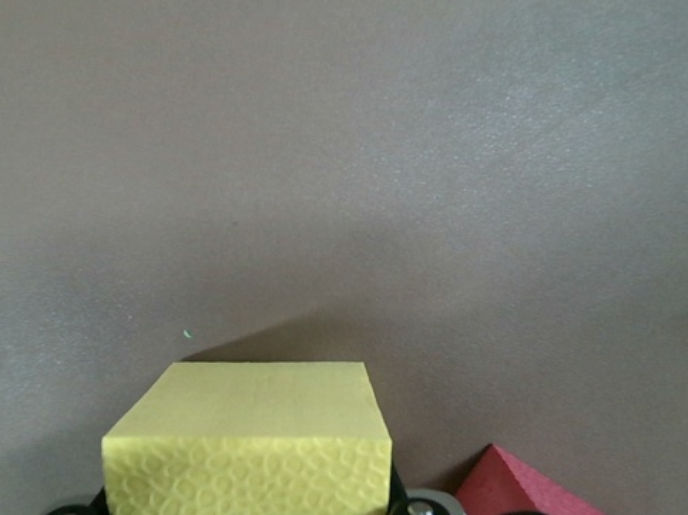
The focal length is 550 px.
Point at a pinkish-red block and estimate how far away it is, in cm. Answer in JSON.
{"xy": [500, 484], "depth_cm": 15.5}
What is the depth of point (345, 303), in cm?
17.1
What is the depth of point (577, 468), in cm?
17.0
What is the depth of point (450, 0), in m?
0.163
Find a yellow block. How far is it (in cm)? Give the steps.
Location: (247, 470)
Endpoints: (106, 480), (388, 480)
Size in pixels = 388 - 106 = 282 px
Actual size ≈ 5.9 cm
Depth = focal length · actual size / size in pixels = 550 · 5.9 / 282 = 11.5 cm
